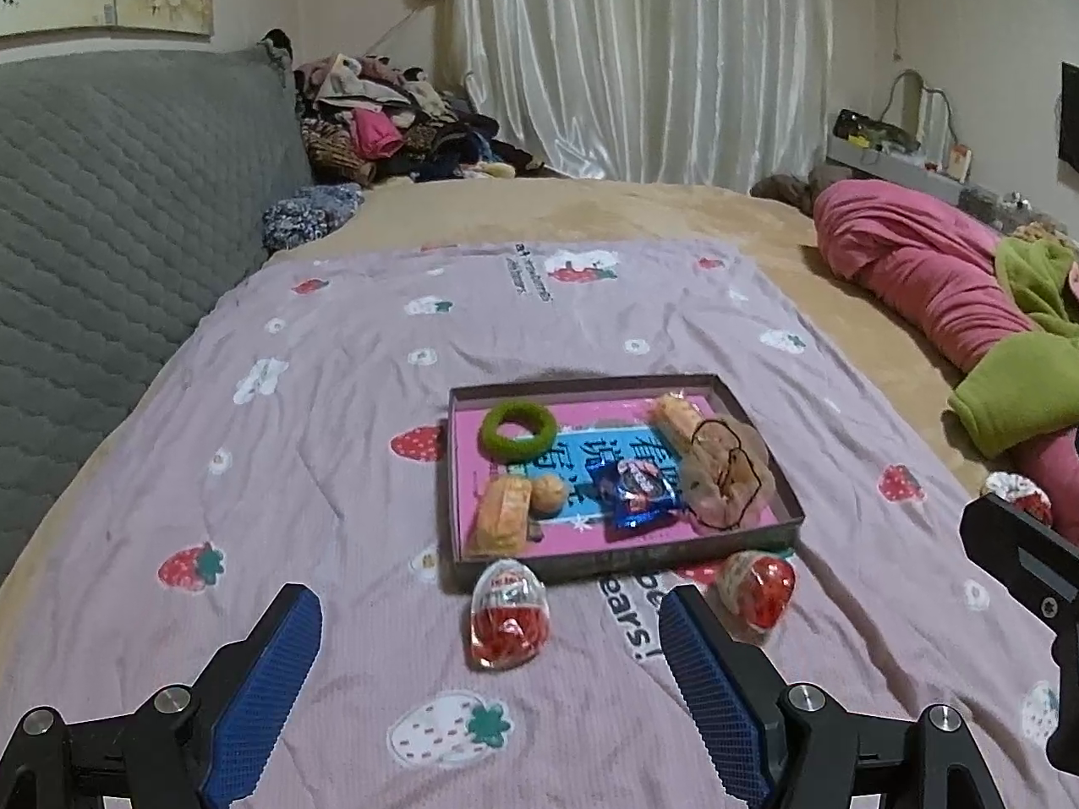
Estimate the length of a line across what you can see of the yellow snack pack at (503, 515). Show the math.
Actual size ≈ 4.1 cm
Opposite edges: (477, 510), (528, 520)
Apparent size = sqrt((528 - 477)^2 + (520 - 510)^2) = 52 px
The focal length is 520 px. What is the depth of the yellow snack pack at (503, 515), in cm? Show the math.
Depth = focal length * actual size / apparent size = 520 * 4.1 / 52 = 41.0 cm
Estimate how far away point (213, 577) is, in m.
0.39
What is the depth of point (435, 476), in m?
0.49
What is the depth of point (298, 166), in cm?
139.9
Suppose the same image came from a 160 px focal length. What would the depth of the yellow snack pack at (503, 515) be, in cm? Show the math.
Depth = focal length * actual size / apparent size = 160 * 4.1 / 52 = 12.6 cm
